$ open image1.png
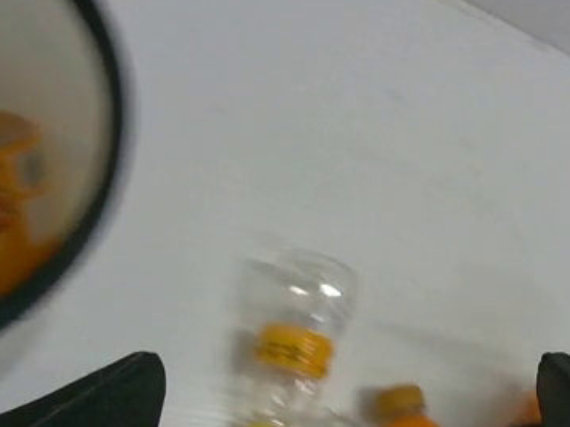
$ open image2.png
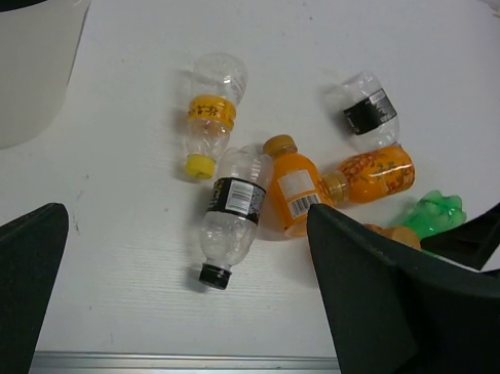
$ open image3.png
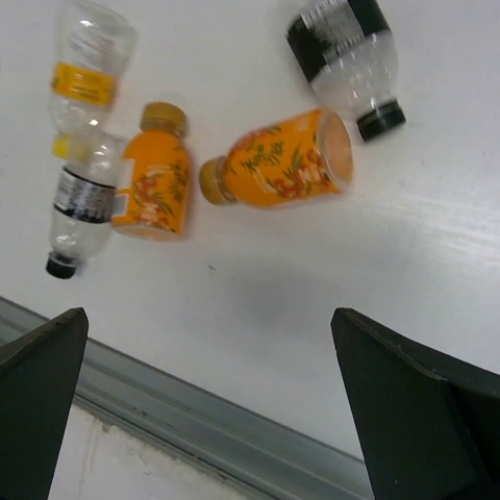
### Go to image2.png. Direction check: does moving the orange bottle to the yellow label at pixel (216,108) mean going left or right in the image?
left

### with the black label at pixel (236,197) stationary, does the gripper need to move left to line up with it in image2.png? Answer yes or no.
no

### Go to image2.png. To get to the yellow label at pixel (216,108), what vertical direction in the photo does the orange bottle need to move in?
up

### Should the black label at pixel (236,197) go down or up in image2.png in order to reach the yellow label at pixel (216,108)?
up

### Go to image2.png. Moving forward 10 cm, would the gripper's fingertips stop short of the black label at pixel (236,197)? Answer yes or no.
yes

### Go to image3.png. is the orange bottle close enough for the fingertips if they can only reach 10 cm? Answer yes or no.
no

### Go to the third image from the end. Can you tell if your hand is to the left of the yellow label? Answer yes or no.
no

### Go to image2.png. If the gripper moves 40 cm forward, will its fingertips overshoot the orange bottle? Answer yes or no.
yes

